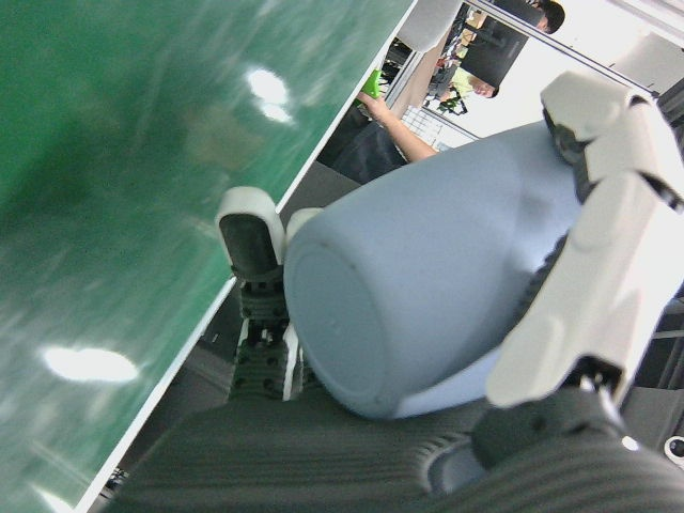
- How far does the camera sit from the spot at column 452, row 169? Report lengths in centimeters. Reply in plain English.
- 10.8 centimetres or so.
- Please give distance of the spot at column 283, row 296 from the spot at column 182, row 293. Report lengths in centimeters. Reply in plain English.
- approx 10.4 centimetres
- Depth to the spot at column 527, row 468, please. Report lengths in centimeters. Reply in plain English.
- The camera is 6.5 centimetres from the spot at column 527, row 468.
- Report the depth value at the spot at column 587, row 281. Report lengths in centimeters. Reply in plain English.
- That's 7.9 centimetres.
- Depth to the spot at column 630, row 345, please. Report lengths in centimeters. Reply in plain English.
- Close to 7.4 centimetres.
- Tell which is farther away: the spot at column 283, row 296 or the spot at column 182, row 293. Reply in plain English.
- That would be the spot at column 182, row 293.
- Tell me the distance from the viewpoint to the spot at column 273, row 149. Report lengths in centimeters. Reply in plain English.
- Looks like 28.0 centimetres.
